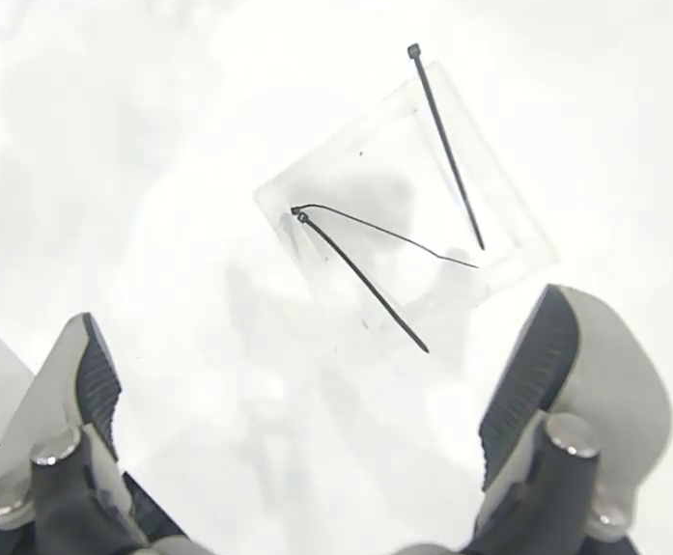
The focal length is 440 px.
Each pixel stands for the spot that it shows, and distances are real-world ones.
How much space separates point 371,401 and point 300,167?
0.129 meters

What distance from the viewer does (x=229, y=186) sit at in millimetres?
231

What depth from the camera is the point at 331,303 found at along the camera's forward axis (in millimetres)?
229

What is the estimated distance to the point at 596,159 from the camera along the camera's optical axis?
201 millimetres

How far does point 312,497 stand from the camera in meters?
0.242

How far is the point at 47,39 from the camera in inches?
9.40

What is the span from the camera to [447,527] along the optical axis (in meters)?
0.231

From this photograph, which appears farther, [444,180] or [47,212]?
[47,212]

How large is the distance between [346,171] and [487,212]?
7.1 centimetres

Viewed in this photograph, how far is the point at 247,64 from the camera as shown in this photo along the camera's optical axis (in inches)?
8.77

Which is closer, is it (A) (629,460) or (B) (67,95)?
(A) (629,460)

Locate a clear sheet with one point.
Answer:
[519, 224]

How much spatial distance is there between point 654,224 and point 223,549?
0.939 ft

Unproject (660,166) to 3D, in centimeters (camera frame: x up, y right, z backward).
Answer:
(4.7, 13.8, -19.7)

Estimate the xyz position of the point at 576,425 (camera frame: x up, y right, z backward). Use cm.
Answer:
(-2.5, 4.0, -7.6)

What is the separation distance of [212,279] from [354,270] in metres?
0.080

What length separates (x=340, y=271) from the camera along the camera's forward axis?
226mm

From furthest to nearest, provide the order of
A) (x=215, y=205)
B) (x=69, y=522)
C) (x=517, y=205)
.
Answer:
(x=215, y=205), (x=517, y=205), (x=69, y=522)
